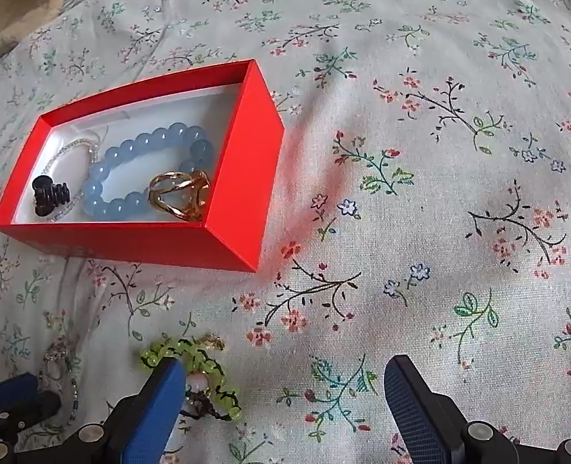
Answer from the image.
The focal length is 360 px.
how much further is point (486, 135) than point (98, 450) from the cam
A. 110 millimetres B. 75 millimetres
A.
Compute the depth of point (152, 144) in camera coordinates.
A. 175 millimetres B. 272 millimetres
A.
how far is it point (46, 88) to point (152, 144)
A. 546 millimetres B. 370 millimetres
B.
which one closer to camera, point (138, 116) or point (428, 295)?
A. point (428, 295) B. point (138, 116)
A.
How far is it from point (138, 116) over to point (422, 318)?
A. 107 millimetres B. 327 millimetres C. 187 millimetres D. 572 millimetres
C.
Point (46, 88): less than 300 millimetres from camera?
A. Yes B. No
B.
